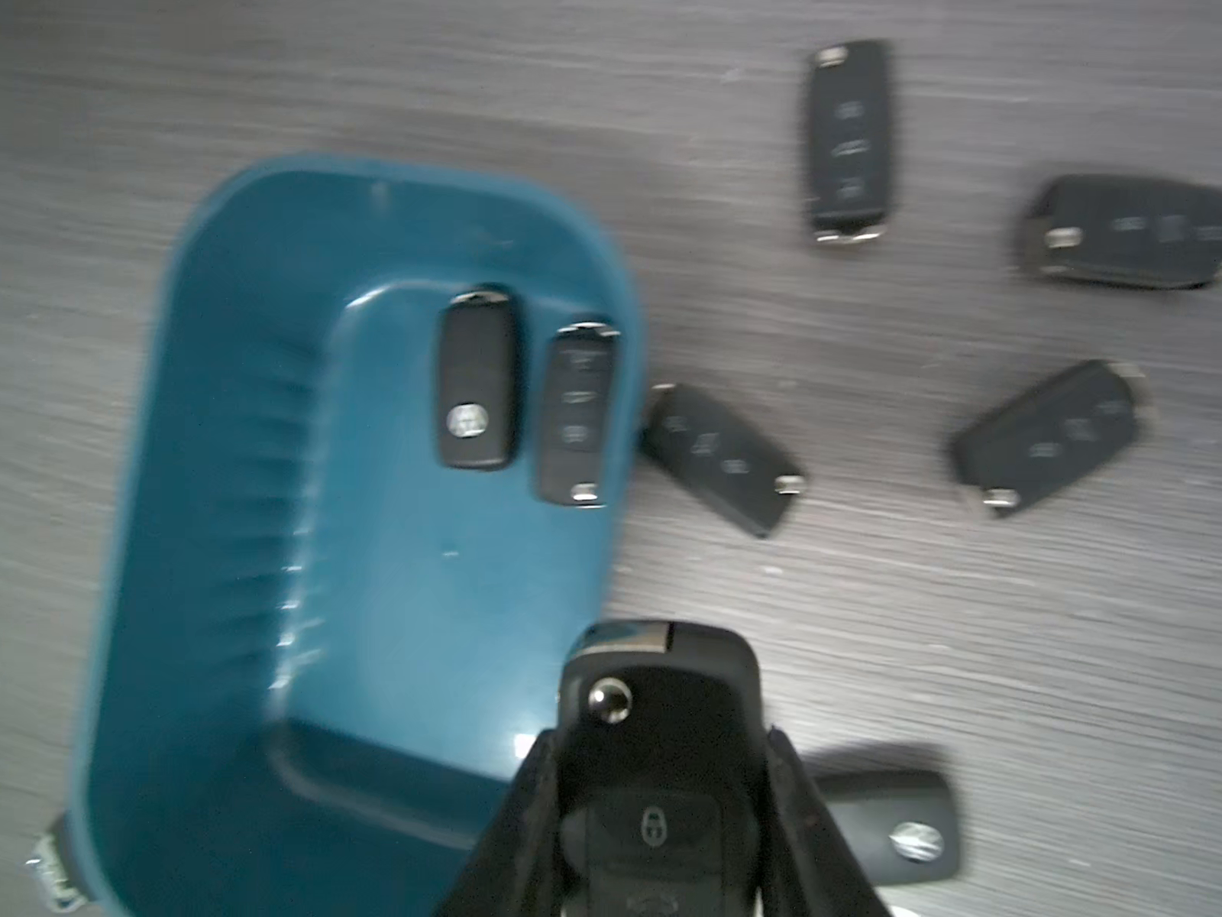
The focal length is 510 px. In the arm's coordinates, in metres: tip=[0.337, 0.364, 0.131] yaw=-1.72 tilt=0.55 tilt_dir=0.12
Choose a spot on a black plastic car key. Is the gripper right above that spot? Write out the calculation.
Black plastic car key: at (659, 689)
Going straight down, the gripper lands at: (682, 754)
Offset right in the picture ≈ -0.001 m
Offset up in the picture ≈ 0.017 m
Picture right, in the arm's axes = (cos(yaw), sin(yaw)) = (cos(-1.72), sin(-1.72)) = (-0.149, -0.989)
Picture up, in the arm's axes = (-sin(yaw), cos(yaw)) = (0.989, -0.149)
Move = offset right × picture right + offset up × picture up = -0.001 × (-0.149, -0.989) + 0.017 × (0.989, -0.149) = (0.017, -0.002) m
Target = tip + move = (0.337, 0.364) + (0.017, -0.002) = (0.354, 0.362) m
Length of the move = √(0.017² + (-0.002)²) = 0.017 m
Lined up (within 0.02 m)? 0.017 < 0.02, so yes
